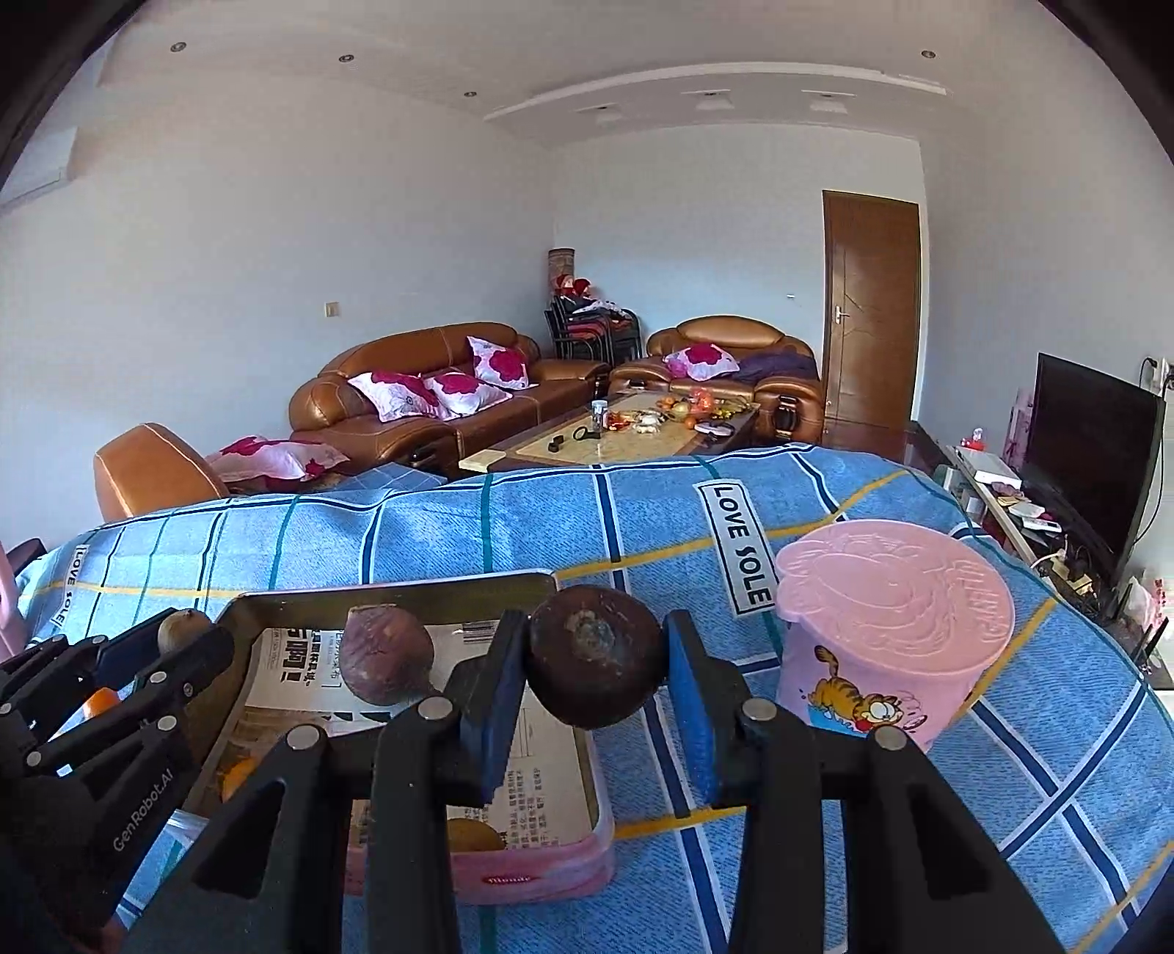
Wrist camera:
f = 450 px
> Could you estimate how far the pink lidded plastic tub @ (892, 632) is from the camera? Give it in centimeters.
I'd say 12.2 cm.
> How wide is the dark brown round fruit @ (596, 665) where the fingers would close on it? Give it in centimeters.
3.6 cm, roughly.
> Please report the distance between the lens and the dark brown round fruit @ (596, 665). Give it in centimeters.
Around 10.0 cm.
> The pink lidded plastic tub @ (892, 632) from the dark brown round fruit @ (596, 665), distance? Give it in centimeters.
Somewhere around 10.2 cm.
